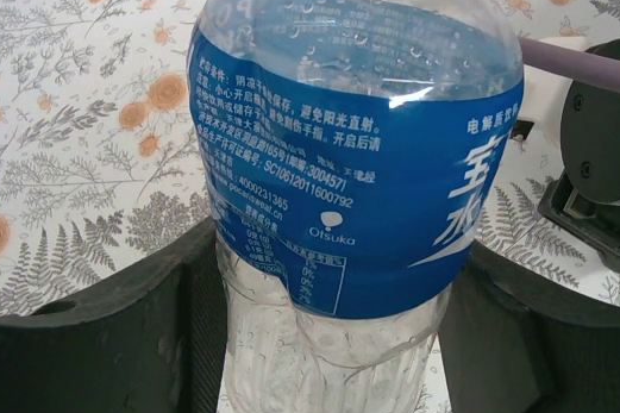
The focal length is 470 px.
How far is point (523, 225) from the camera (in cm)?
36.1
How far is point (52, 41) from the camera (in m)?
0.51
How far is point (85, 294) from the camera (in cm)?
8.5
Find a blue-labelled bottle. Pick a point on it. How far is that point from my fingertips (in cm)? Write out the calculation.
Where the fingertips would meet: pixel (331, 220), depth ≈ 14.9 cm
Blue-labelled bottle: pixel (357, 68), depth ≈ 7.2 cm
Forward = object depth - fingertip depth = 7.2 - 14.9 = -7.7 cm
Right of the fingertips ≈ 0.3 cm
Down from the fingertips ≈ -3.3 cm
Straight-line distance = √(forward² + right² + down²) = √((-7.7)² + 0.3² + (-3.3)²) = 8.4 cm
